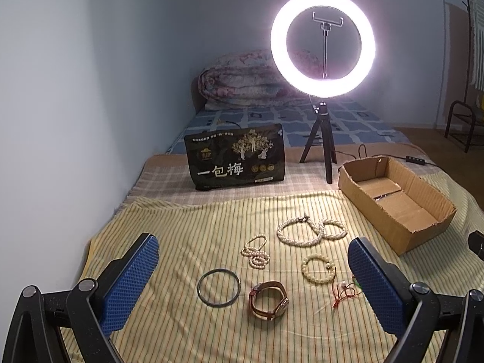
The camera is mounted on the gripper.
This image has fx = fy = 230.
toward the black printed bag at column 237, row 161, the camera-relative depth direction for the brown-strap watch: farther
To get to the spot where the black printed bag at column 237, row 161 is, the yellow striped cloth at column 212, row 341 should go, by the camera's axes, 0.8 inches right, 10.2 inches up and 12.3 inches forward.
Toward the black printed bag at column 237, row 161, the brown-strap watch must move in the image in this vertical direction: up.
